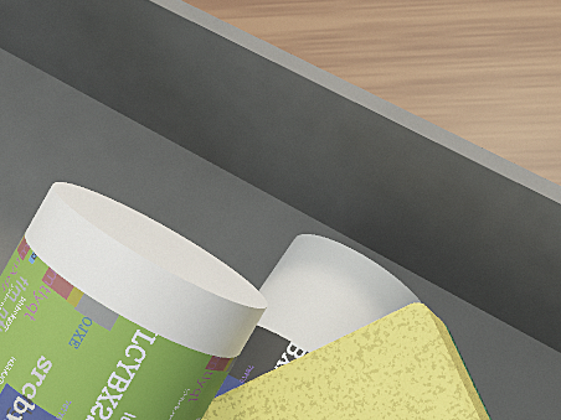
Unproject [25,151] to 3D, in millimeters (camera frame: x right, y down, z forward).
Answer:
(-114, -26, 506)

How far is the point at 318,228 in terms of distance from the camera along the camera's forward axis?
0.475 meters

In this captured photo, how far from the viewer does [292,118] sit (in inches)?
15.86

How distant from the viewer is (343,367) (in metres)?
0.327

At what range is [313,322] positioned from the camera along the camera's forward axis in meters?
0.394

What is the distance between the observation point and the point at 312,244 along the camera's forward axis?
0.412 m

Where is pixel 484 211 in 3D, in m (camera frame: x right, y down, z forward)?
(0.067, 0.000, 0.375)

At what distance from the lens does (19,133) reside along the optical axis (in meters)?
0.511

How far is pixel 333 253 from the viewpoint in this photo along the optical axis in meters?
0.405

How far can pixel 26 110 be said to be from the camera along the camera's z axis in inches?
20.29

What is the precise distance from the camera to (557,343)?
1.427ft
